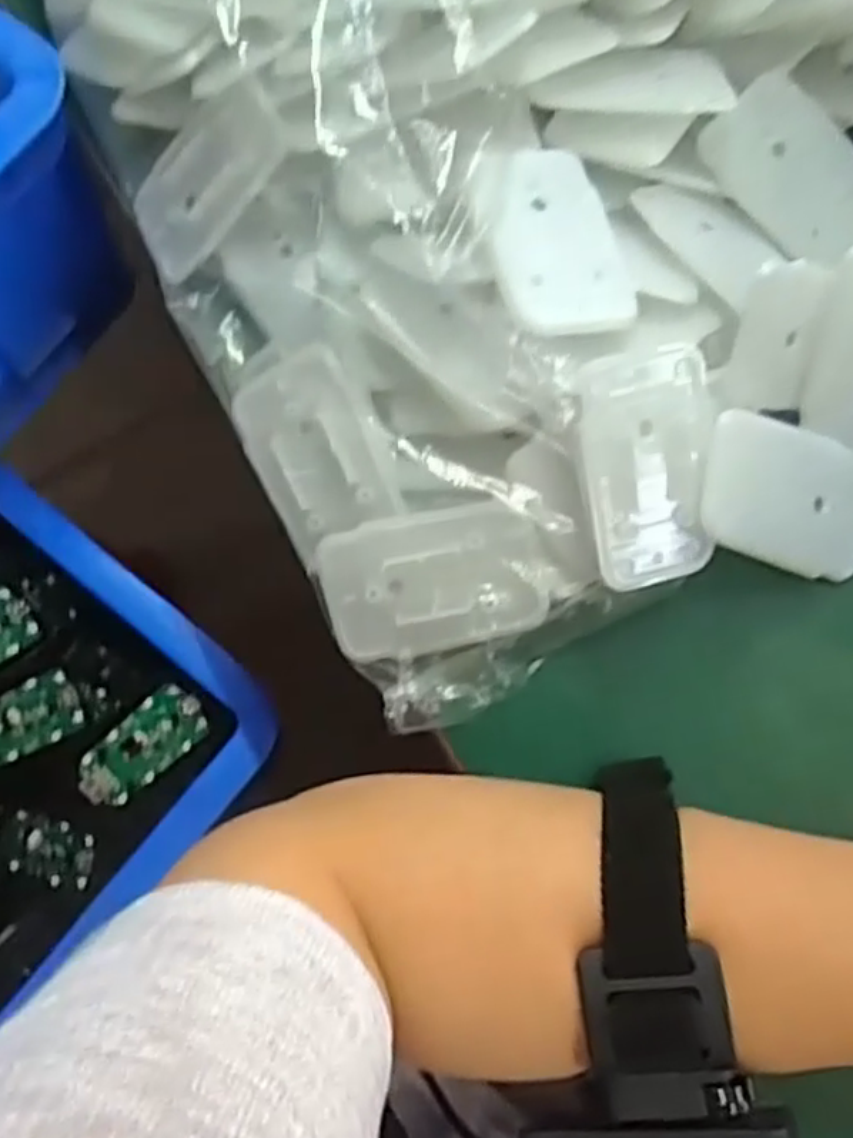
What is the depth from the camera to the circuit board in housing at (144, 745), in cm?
45.2
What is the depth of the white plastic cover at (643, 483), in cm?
27.7
